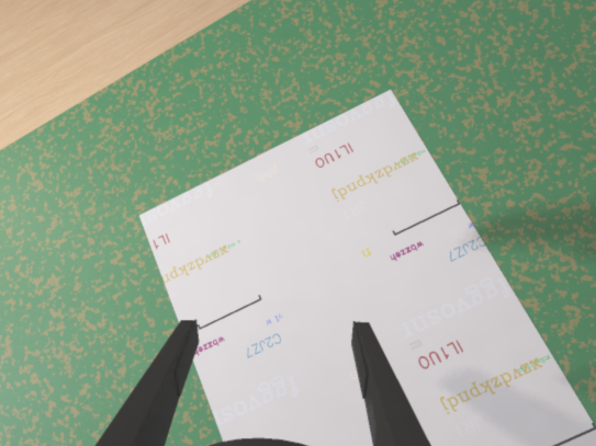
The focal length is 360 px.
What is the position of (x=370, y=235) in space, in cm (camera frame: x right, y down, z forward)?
(4.9, 0.8, 24.7)

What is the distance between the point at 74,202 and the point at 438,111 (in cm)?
28.4

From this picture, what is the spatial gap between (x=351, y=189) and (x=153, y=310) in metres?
0.166

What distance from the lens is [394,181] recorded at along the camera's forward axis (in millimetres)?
251

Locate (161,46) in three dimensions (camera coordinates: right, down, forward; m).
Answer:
(-0.528, -0.685, 1.368)

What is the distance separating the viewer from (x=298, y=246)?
9.91 inches

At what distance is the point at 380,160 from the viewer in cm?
25.5

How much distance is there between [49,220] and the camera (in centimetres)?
27.8

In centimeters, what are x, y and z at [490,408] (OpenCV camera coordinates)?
(11.6, 11.2, 22.1)

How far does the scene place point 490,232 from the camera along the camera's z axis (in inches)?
9.39

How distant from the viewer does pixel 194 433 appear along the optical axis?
0.239 m

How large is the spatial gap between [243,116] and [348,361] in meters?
0.191

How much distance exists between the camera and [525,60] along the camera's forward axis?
25.5 centimetres

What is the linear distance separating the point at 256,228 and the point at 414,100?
14.7cm

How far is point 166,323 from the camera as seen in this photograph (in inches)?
9.98

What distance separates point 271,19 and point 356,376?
0.274 metres

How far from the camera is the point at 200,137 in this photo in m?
0.275
